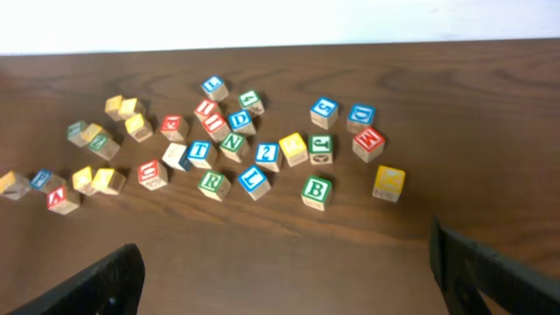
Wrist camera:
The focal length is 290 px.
On which side of the cube located at (254, 180) do the gripper's jaws appear in the photo, left or right? -> right
left or right: the yellow block located at (292, 143) position relative to gripper in the image? -> right
fingertips past the yellow block located at (292, 143) after moving the gripper 20 inches forward? Answer yes or no. -> yes
